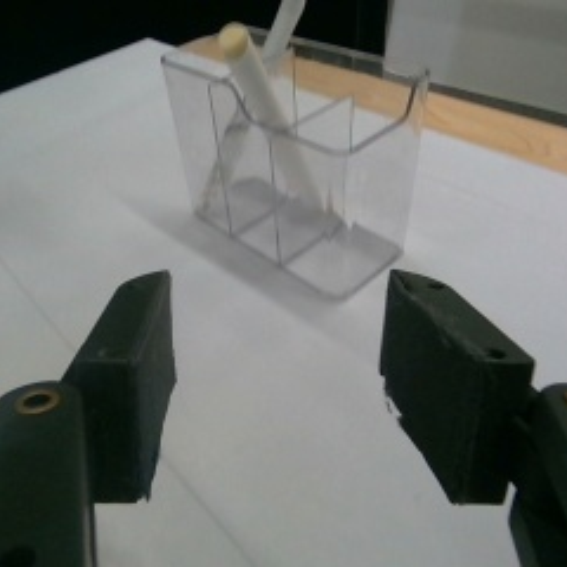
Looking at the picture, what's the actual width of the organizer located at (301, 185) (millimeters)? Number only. 129
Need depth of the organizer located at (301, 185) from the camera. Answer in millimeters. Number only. 232
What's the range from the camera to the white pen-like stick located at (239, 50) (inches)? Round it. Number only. 8
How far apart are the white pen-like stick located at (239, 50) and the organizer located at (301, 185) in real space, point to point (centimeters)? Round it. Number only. 6
